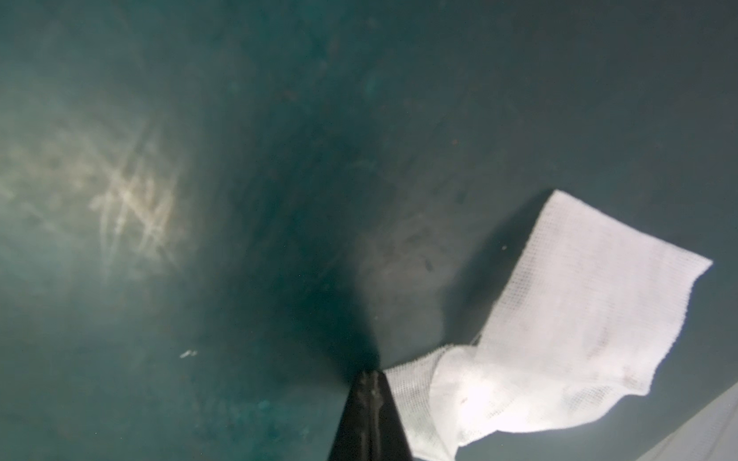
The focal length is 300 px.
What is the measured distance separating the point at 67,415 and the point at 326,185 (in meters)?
0.09

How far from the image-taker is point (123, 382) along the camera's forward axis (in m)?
0.07

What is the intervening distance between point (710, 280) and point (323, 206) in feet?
0.56

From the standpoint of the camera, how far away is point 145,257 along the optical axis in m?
0.06

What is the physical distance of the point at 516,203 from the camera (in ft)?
0.26

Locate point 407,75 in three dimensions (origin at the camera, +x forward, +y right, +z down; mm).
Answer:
(55, 7, -27)

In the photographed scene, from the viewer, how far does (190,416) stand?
3.39 inches

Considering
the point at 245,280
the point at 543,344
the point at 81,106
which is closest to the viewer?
the point at 81,106

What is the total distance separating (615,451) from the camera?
0.717ft

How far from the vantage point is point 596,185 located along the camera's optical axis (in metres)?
0.08

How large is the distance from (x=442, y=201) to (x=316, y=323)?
0.04 metres

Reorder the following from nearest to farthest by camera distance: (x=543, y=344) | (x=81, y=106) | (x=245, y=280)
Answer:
(x=81, y=106), (x=245, y=280), (x=543, y=344)

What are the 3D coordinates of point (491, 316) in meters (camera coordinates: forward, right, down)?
(0.094, 0.038, 0.025)

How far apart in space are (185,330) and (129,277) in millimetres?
18

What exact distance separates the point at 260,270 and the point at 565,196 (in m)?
0.08

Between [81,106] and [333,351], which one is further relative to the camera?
[333,351]

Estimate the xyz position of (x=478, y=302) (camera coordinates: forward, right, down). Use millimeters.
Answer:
(93, 34, 21)

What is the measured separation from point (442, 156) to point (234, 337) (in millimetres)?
66

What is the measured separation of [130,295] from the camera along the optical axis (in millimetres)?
63

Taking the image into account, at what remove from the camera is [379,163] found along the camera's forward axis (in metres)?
0.06

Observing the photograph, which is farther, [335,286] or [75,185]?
[335,286]

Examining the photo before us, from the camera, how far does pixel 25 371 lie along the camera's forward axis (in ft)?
0.21
